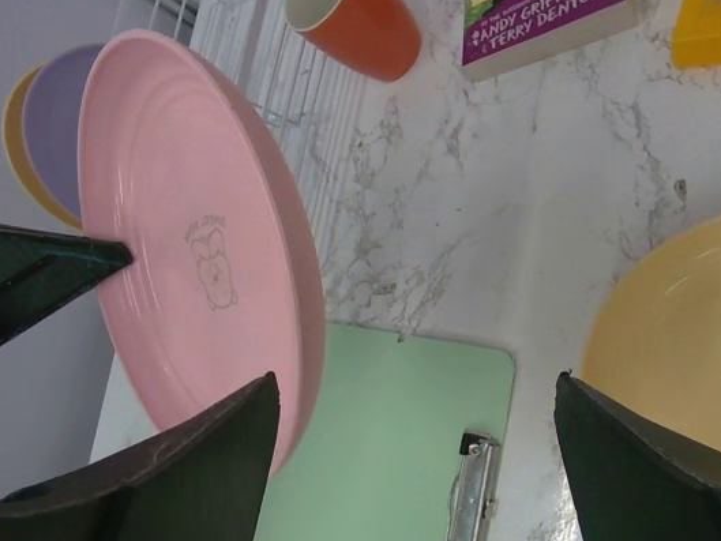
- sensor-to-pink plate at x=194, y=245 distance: 258 millimeters.
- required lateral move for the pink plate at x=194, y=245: Left.
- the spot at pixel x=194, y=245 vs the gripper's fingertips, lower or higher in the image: Higher.
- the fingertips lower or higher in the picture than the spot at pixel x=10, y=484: Higher.
